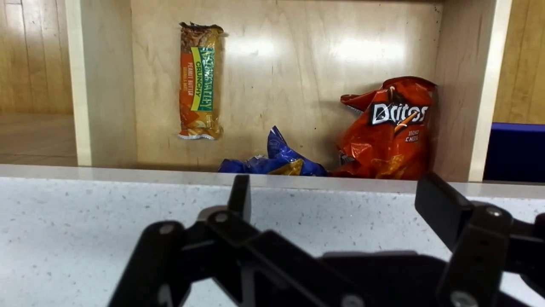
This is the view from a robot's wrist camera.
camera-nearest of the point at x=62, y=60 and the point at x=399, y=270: the point at x=399, y=270
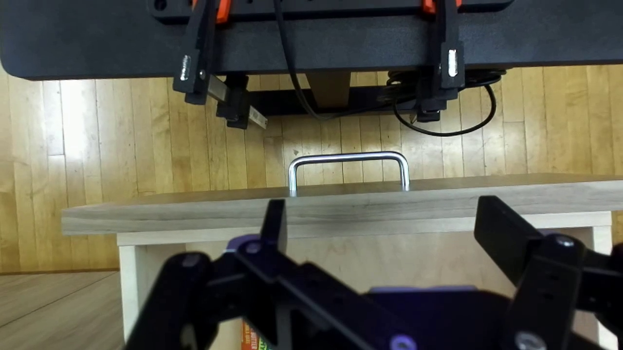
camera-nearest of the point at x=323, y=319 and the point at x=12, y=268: the point at x=323, y=319
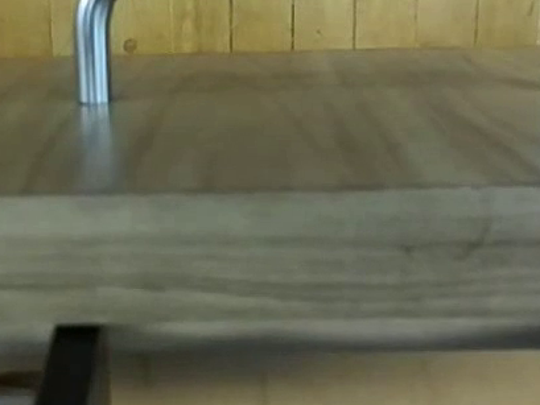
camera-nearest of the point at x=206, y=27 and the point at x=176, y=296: the point at x=176, y=296
